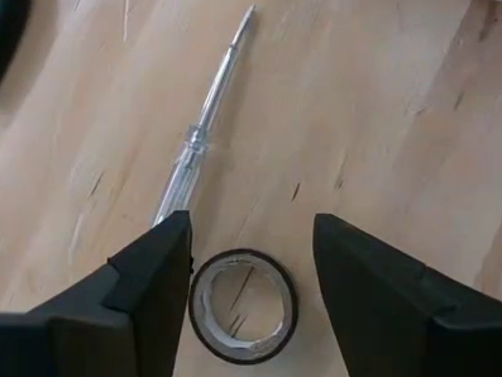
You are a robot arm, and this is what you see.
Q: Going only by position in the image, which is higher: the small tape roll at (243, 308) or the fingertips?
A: the fingertips
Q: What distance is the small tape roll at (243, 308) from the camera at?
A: roughly 170 mm
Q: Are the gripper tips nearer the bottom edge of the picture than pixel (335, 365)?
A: no
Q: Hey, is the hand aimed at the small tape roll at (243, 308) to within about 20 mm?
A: no
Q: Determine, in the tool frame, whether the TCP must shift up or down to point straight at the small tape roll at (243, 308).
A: down
